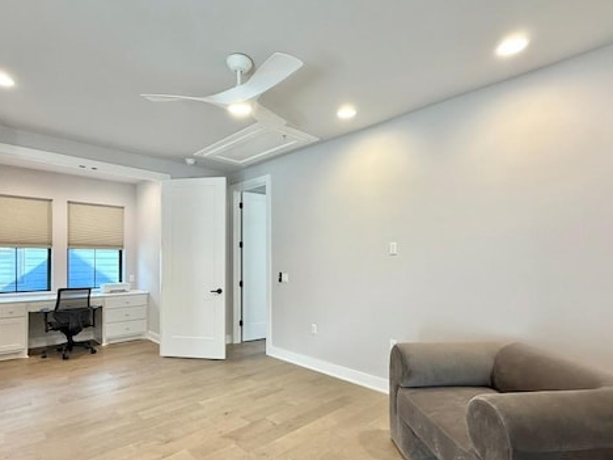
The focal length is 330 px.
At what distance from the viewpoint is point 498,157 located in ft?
8.63

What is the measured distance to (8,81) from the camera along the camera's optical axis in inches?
101

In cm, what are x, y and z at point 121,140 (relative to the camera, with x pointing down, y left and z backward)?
(-99, 211, -385)

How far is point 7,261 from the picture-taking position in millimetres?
4651

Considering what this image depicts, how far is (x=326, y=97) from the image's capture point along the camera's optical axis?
285cm

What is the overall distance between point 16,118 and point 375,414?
4.24 metres

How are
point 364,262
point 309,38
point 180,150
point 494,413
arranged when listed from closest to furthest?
point 494,413
point 309,38
point 364,262
point 180,150

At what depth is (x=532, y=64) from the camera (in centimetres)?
245

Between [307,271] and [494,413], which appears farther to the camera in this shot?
[307,271]

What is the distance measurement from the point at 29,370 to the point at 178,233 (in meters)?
2.31

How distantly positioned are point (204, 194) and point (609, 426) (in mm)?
4195

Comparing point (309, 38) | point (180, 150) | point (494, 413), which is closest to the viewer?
point (494, 413)

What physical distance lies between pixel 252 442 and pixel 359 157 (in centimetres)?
276

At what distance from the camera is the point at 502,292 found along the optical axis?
8.25ft

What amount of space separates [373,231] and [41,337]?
493cm

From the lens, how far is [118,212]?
18.5ft

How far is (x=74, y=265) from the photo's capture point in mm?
5165

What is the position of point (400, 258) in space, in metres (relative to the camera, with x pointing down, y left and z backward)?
(0.29, -0.87, -3.15)

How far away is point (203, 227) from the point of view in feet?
14.3

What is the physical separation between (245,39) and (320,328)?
2.87 m

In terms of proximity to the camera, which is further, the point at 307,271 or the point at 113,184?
the point at 113,184

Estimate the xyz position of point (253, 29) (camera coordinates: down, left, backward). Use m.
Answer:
(-1.13, 0.31, -2.02)

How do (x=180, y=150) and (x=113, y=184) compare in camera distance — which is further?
(x=113, y=184)
